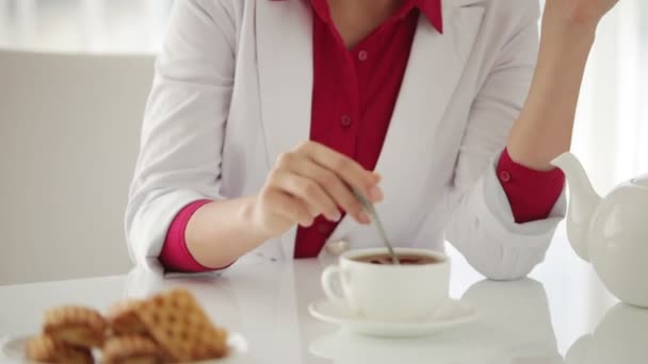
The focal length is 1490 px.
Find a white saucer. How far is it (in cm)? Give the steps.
Location: (395, 329)
Opposite edges: (308, 310), (474, 318)
Size in pixels = sqrt((474 - 308)^2 + (318 - 310)^2) = 166 px
Actual size ≈ 14.4 cm
Depth = focal length * actual size / size in pixels = 1490 * 14.4 / 166 = 129.3 cm
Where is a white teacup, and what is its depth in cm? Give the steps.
Location: (389, 284)
Opposite edges: (322, 284), (449, 284)
Size in pixels = 449 - 322 = 127 px
Actual size ≈ 10.9 cm
Depth = focal length * actual size / size in pixels = 1490 * 10.9 / 127 = 127.9 cm
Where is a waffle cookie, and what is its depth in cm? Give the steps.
Location: (75, 326)
Opposite edges: (44, 319), (103, 332)
Size in pixels = sqrt((103 - 44)^2 + (332 - 319)^2) = 60 px
Actual size ≈ 4.7 cm
Depth = focal length * actual size / size in pixels = 1490 * 4.7 / 60 = 116.7 cm
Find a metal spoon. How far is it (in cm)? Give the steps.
Location: (377, 224)
Opposite edges: (355, 188), (399, 264)
Size in pixels = sqrt((399 - 355)^2 + (264 - 188)^2) = 88 px
Actual size ≈ 7.8 cm
Depth = focal length * actual size / size in pixels = 1490 * 7.8 / 88 = 132.1 cm
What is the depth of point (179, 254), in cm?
161.0
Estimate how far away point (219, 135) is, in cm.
183.4
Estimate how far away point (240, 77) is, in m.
1.84
